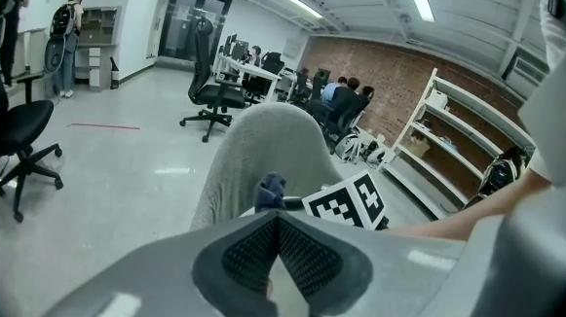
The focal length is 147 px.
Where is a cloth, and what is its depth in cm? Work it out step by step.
Position in the image: (271, 191)
Endpoints: (257, 192), (283, 192)
Span in pixels = 283 - 257 = 26 px
Real span ≈ 4.7 cm
Depth = focal length * real span / span in pixels = 147 * 4.7 / 26 = 26.6 cm
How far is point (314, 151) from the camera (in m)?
0.392
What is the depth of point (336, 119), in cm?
211.6
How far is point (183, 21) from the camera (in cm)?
327.1
